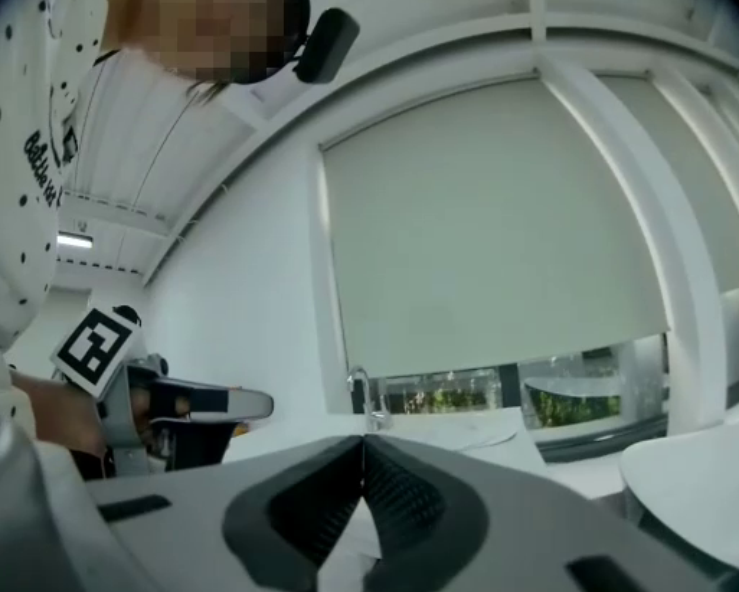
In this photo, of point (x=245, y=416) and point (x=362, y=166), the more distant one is point (x=362, y=166).
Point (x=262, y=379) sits 106cm from the camera.
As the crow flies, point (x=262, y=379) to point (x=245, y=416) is 108cm.
